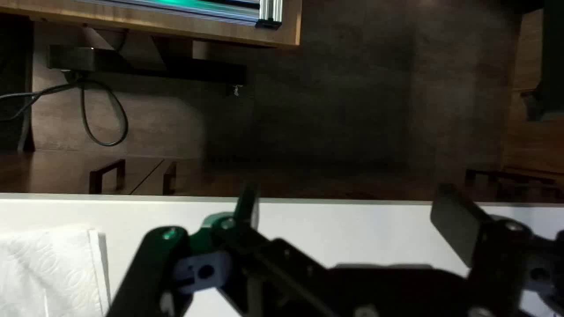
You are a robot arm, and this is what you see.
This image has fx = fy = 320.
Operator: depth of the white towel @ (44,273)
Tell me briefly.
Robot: Estimated at 15.4 in.
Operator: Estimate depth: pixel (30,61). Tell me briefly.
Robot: It's 43.1 in away.
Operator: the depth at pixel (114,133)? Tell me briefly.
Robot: Its depth is about 47.2 in.
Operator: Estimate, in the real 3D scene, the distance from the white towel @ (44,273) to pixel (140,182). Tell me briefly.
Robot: Close to 7.5 in.
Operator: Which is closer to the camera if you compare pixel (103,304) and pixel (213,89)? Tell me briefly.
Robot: Pixel (103,304) is closer.
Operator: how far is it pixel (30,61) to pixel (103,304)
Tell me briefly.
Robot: About 41.6 in apart.
